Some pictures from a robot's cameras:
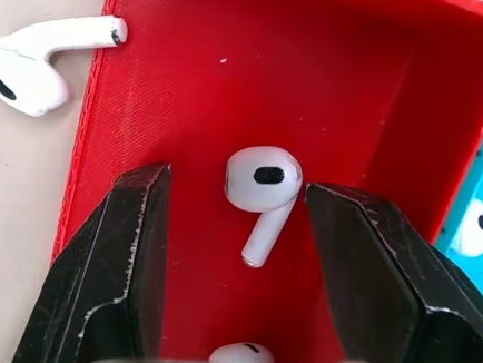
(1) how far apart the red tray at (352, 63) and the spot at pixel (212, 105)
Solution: 0.034 m
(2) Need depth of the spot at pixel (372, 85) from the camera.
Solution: 0.105 m
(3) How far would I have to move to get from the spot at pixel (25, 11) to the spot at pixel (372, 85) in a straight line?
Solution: 0.080 m
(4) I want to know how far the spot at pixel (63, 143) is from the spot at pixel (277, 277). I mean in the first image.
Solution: 0.064 m
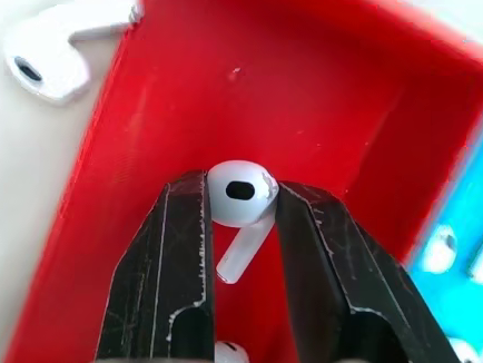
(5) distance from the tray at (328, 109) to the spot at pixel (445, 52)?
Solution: 0.033 m
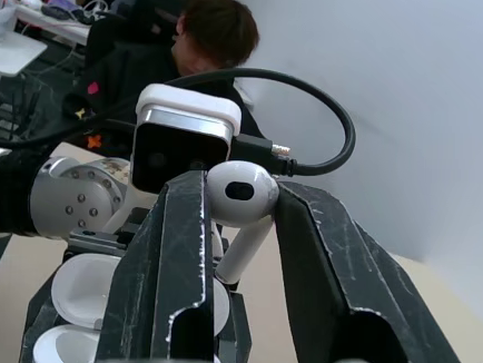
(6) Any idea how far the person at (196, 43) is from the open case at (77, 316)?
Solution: 1.031 m
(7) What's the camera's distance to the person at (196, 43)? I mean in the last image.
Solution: 1.098 m
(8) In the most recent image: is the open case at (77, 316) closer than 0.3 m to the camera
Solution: yep
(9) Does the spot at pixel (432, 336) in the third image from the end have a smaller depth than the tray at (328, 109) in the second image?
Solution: yep
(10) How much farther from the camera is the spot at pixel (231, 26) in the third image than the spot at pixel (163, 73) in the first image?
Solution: 0.990 m
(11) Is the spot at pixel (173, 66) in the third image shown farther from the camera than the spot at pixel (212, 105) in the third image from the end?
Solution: yep
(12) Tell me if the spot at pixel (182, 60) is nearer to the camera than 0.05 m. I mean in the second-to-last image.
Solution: nope
